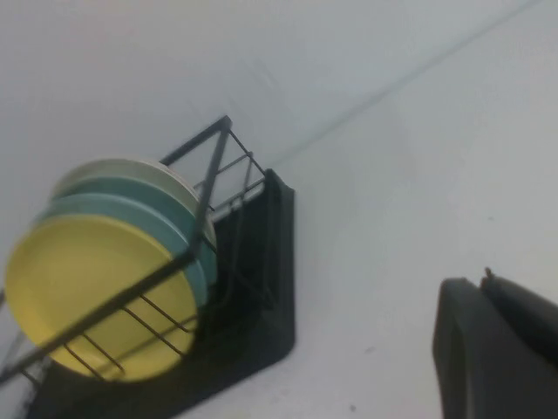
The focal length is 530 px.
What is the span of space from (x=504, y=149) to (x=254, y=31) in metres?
0.389

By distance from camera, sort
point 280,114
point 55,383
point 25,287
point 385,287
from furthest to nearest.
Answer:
point 280,114
point 55,383
point 25,287
point 385,287

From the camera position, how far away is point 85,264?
0.517 metres

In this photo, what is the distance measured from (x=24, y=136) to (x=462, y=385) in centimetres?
83.2

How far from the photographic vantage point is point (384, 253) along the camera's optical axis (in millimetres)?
479

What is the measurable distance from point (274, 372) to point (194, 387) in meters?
0.083

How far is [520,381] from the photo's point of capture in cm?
7.3

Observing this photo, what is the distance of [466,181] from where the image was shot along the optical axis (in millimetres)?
481

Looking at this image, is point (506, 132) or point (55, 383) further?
point (55, 383)

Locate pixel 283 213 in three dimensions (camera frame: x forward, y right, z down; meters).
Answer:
(0.635, 0.014, -0.002)

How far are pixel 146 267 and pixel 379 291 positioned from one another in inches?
8.66

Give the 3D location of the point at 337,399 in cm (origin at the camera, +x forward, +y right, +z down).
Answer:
(38.5, 4.8, 13.4)

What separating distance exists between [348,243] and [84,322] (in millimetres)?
258

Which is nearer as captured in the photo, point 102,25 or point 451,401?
point 451,401

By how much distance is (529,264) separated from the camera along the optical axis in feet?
1.189

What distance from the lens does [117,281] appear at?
51.9 centimetres

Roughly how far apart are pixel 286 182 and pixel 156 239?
309 mm

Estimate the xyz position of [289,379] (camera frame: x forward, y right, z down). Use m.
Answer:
(0.436, 0.015, 0.135)

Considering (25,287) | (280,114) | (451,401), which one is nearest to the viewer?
(451,401)

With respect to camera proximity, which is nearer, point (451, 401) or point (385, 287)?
point (451, 401)

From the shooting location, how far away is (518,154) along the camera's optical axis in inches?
18.26

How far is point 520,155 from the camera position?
1.509ft

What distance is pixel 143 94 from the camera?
771 millimetres
